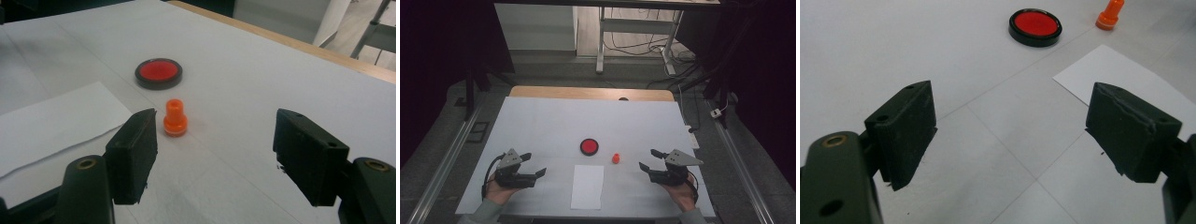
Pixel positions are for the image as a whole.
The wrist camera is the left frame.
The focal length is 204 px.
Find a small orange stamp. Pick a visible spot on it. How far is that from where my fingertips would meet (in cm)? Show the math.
Where the fingertips would meet: at (213, 123), depth ~ 11.2 cm
Small orange stamp: at (175, 117), depth ~ 20.7 cm
Forward = object depth - fingertip depth = 20.7 - 11.2 = 9.5 cm
Right of the fingertips ~ -3.2 cm
Down from the fingertips ~ 0.0 cm
Total distance = sqrt(forward**2 + right**2 + down**2) = sqrt(9.5**2 + (-3.2)**2 + 0.0**2) = 10.0 cm
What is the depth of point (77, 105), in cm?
25.4
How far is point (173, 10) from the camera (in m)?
0.544
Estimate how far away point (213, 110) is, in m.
0.255
